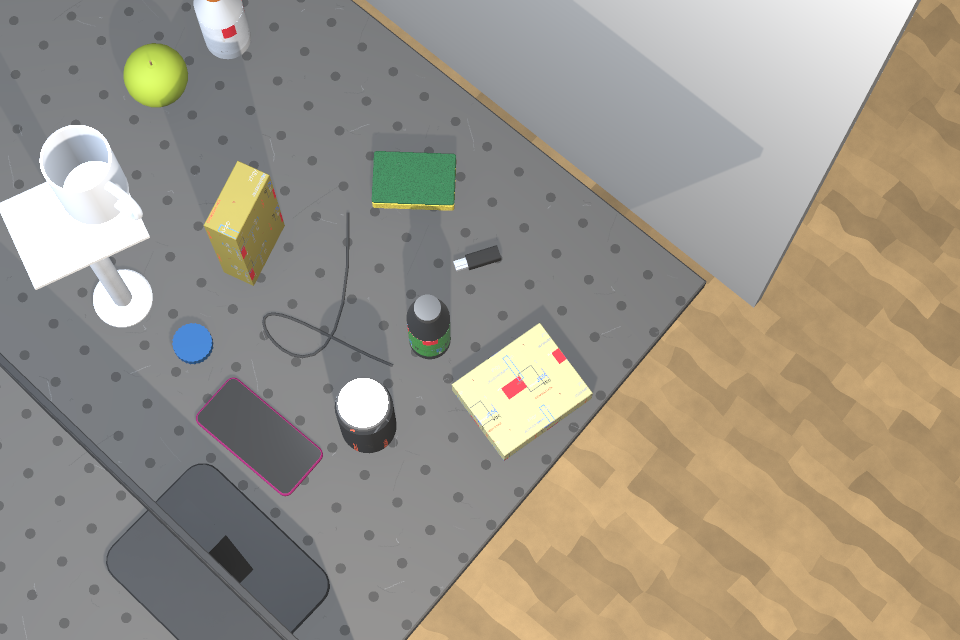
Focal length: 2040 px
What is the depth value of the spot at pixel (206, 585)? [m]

2.32 m.

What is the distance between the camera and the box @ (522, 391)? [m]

2.35 m.

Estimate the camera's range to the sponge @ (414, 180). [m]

2.42 m.

